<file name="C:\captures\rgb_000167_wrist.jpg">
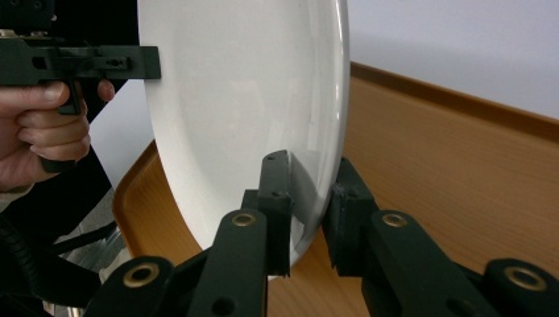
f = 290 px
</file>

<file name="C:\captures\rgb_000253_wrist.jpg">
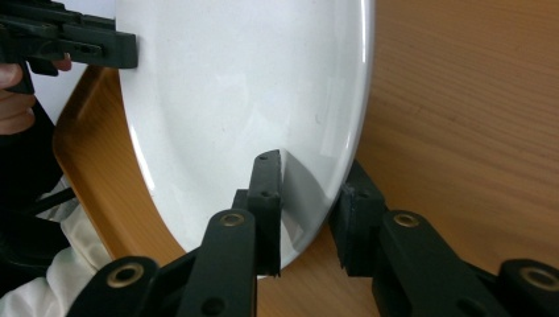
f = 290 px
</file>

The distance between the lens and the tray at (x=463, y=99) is 124 millimetres.
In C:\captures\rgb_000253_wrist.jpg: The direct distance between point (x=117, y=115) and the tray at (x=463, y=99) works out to 253 millimetres.
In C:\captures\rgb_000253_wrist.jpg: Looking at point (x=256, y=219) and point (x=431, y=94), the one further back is point (x=431, y=94).
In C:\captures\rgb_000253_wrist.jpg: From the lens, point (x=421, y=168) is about 125 millimetres away.
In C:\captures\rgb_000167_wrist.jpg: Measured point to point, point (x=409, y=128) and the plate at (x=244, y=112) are 126 millimetres apart.
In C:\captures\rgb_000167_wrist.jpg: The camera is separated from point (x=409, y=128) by 208 millimetres.
